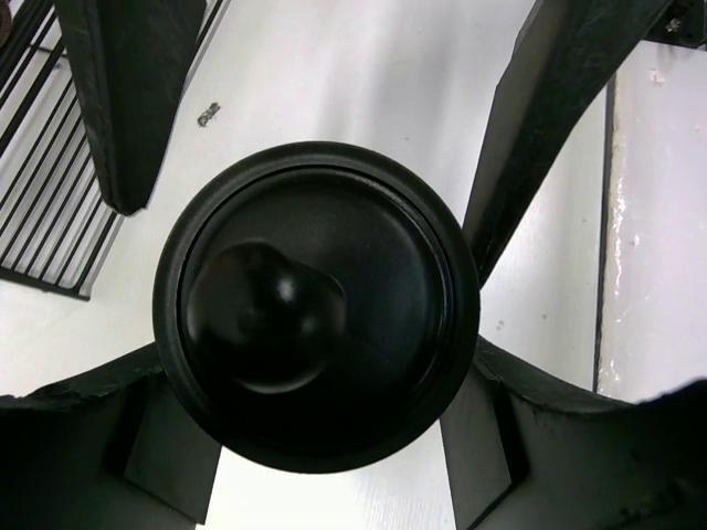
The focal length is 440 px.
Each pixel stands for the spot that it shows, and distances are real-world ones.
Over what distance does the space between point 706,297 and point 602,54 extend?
40.9 cm

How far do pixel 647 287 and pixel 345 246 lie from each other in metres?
0.399

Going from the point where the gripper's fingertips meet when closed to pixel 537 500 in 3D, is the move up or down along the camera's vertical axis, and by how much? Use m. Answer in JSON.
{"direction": "down", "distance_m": 0.020}

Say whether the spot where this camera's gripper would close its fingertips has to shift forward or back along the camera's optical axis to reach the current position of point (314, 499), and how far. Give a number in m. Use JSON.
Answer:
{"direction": "forward", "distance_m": 0.193}

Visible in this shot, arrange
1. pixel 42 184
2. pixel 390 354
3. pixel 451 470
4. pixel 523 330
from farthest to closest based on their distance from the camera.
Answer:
1. pixel 42 184
2. pixel 523 330
3. pixel 451 470
4. pixel 390 354

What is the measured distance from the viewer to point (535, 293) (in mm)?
383

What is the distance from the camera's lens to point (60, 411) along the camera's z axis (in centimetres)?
5.7

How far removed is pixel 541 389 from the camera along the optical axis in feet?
0.263

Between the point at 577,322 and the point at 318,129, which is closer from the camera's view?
the point at 577,322

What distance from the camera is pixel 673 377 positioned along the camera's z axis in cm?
36.0

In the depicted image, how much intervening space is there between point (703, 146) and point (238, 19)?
1.569 feet

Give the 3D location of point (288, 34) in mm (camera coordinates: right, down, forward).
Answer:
(-66, -241, 442)

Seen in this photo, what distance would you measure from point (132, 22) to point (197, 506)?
0.113 m

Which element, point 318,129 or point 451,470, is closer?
point 451,470

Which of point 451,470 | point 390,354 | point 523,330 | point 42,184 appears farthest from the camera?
point 42,184

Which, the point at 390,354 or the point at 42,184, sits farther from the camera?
the point at 42,184

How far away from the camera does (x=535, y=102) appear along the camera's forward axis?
0.080 meters

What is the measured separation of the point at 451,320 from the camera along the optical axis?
0.080 m

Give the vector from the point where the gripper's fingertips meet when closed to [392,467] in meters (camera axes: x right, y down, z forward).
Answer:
(0.038, 0.143, 0.199)

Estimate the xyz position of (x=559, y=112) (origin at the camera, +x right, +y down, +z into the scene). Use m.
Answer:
(0.038, -0.029, 0.080)

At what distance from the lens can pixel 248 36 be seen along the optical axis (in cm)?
44.1

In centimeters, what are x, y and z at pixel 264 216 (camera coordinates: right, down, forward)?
(-1.6, -1.0, 8.0)

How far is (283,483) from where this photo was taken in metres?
0.345

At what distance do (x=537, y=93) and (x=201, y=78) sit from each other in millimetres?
427

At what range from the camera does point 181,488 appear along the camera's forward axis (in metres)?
0.097

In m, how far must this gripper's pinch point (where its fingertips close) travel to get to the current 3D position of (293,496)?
0.257

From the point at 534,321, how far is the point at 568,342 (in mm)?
34
